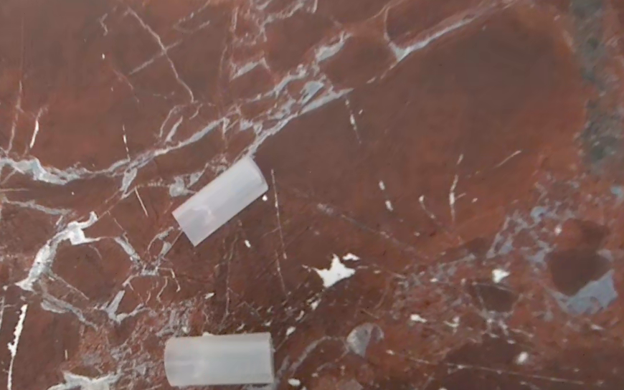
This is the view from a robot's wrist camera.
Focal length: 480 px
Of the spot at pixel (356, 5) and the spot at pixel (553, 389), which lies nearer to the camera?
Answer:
spot at pixel (553, 389)
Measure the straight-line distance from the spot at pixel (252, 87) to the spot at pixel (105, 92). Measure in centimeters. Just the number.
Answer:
7.0
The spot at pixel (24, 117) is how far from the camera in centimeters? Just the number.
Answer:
20.9
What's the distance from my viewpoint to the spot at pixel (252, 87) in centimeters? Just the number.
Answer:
21.2
